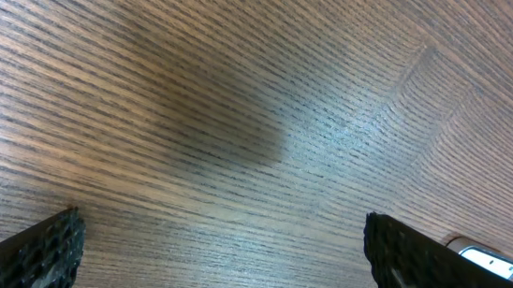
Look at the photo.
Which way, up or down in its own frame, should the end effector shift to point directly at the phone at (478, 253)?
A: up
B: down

B

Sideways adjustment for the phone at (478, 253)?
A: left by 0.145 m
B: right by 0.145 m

B

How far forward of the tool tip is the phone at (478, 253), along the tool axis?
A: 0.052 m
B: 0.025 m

A

